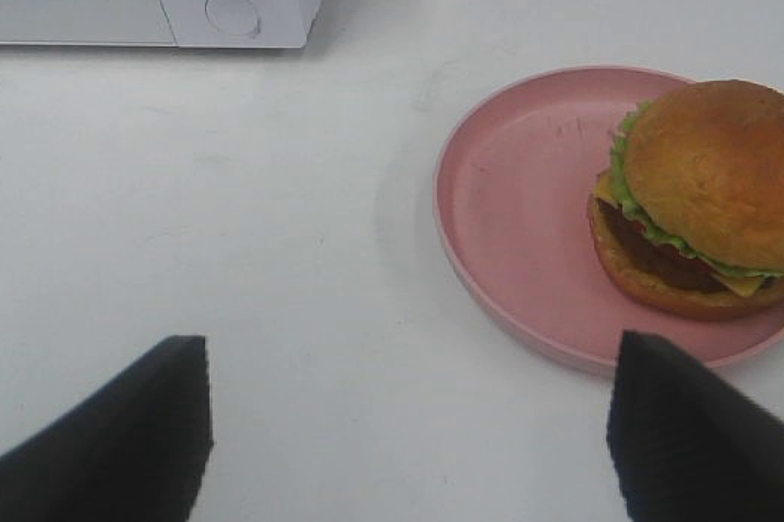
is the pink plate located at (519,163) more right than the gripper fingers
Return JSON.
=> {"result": true}
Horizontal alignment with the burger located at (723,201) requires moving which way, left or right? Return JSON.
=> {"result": "right"}
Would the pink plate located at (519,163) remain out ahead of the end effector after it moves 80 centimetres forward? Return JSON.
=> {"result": false}
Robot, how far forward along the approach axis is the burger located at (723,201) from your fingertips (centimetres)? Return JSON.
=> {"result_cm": 19.6}
